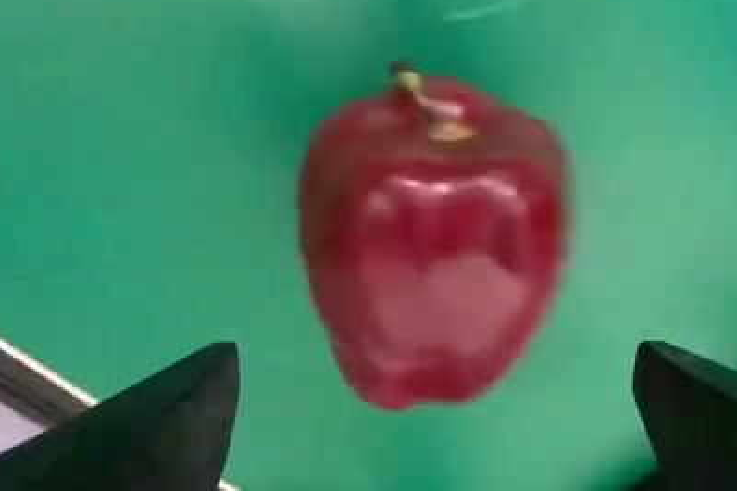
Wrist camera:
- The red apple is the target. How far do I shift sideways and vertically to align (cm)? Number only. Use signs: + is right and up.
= [-0.1, +1.7]
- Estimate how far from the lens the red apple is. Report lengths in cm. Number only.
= 13.3
